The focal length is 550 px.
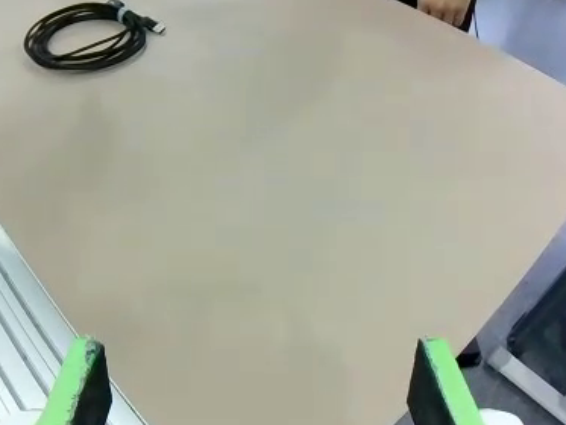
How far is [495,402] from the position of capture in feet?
4.069

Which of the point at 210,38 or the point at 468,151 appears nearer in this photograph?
the point at 468,151

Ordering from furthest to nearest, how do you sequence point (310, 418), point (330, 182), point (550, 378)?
point (550, 378)
point (330, 182)
point (310, 418)

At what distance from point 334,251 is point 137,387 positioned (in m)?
0.185

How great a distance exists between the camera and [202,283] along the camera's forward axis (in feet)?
1.340

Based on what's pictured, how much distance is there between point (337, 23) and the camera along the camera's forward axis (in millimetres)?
682

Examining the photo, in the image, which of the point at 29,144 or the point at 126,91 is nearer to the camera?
the point at 29,144

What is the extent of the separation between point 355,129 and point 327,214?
118 mm

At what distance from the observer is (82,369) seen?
111 millimetres

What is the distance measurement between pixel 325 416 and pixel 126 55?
47.0 centimetres

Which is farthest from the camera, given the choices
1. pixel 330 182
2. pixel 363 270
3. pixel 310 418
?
pixel 330 182

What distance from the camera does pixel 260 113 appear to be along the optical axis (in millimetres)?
550

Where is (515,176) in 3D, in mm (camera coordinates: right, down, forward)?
(226, -34, 501)

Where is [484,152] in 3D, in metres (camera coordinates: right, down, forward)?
(0.201, -0.059, 0.520)

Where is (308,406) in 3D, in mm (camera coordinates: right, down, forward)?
(18, 127, 346)

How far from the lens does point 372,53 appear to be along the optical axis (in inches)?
24.94

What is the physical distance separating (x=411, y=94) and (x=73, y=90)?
376 mm

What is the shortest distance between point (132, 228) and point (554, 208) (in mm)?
382

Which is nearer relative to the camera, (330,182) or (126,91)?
(330,182)

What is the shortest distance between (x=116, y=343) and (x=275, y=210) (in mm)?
173

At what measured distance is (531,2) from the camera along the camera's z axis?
274.4 cm

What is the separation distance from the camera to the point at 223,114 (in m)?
0.546

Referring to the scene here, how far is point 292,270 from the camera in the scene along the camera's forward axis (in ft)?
1.379
